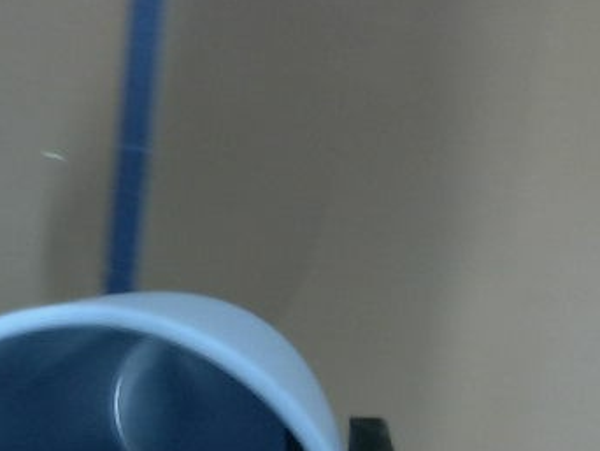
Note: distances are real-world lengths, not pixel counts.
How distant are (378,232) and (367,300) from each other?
23mm

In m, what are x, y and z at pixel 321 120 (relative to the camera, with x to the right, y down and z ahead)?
(0.007, -0.033, 0.258)

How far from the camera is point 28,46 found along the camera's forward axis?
0.22m

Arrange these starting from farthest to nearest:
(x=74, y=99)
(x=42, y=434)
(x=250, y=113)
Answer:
(x=250, y=113) → (x=74, y=99) → (x=42, y=434)

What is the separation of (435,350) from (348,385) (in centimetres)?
3.6

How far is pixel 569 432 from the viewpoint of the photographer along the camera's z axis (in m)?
0.33

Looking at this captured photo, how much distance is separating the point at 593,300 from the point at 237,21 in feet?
0.58

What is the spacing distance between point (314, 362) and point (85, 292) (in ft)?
0.26

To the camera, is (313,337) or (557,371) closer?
(313,337)

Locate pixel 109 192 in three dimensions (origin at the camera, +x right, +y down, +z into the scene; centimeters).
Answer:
(-5.4, -0.9, 23.2)

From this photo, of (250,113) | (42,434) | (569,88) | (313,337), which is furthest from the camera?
(569,88)

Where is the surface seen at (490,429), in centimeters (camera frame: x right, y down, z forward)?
(7.2, 7.7, 30.7)

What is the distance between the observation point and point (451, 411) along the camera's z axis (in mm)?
298

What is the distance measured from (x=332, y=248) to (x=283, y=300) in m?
0.02

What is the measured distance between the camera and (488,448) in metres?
0.31

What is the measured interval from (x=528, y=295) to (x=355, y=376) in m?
0.08

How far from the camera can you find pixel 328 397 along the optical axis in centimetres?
27.3

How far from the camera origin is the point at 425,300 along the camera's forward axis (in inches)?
11.22

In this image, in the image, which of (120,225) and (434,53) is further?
(434,53)

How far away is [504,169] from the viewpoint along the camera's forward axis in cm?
29.1

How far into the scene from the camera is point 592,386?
1.069ft

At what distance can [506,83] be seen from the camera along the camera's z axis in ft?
0.94
